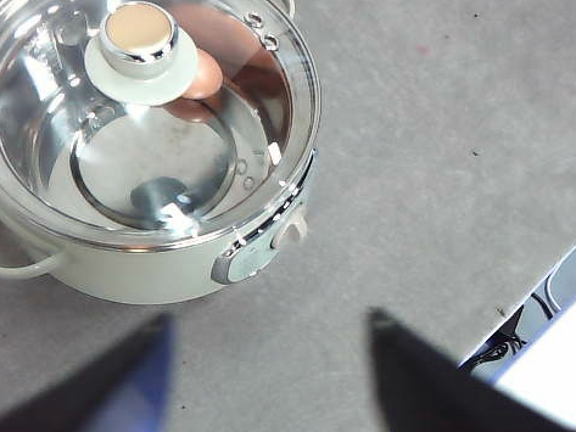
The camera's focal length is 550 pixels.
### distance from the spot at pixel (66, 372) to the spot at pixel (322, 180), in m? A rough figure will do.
It's about 0.27 m.

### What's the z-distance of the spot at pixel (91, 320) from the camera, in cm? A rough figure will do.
Maybe 44 cm.

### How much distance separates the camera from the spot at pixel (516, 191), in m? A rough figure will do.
It's roughly 0.55 m from the lens.

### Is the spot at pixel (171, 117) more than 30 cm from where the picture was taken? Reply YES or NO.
YES

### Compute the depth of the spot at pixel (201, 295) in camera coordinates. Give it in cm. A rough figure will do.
Roughly 42 cm from the viewpoint.

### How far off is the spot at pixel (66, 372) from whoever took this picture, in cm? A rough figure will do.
I'd estimate 42 cm.

